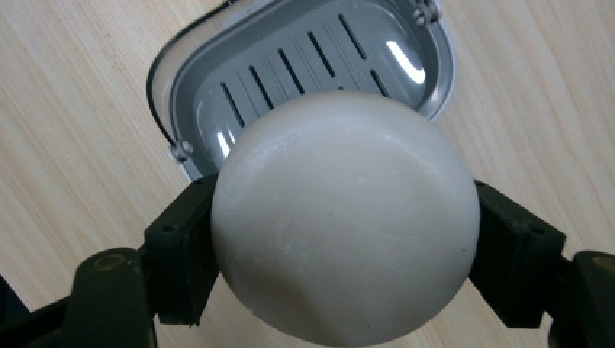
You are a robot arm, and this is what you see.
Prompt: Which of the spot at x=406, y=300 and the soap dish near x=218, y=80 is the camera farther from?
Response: the soap dish near x=218, y=80

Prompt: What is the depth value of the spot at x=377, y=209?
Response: 6.7 centimetres

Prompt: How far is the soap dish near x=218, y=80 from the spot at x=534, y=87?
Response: 17.8 centimetres

